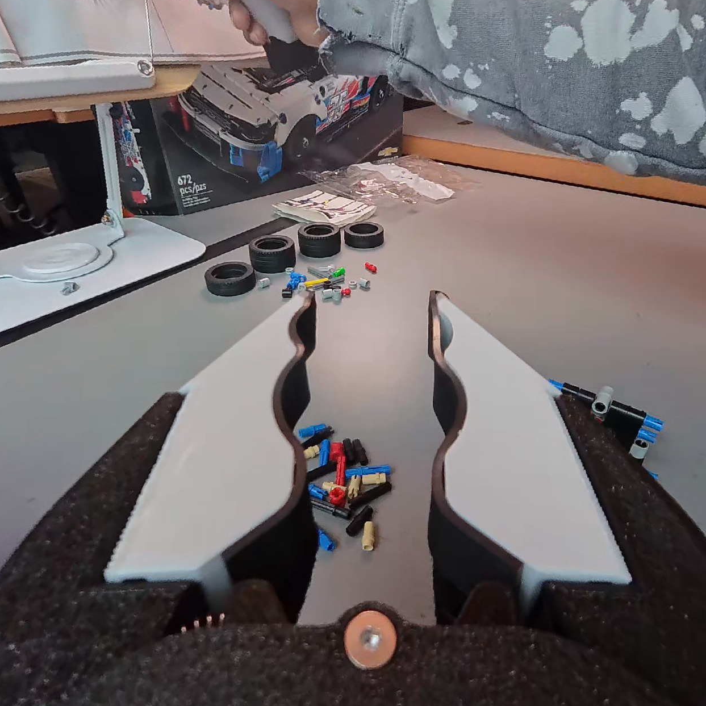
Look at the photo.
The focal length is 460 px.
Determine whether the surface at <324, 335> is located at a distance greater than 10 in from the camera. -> Yes.
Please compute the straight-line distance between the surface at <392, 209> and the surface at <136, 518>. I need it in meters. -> Somewhere around 0.556 m.
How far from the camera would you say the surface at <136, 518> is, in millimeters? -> Close to 72 mm.
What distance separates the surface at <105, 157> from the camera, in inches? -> I'd say 17.8 in.
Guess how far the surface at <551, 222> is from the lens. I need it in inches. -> About 20.9 in from the camera.
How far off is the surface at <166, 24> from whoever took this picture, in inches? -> Roughly 16.1 in.
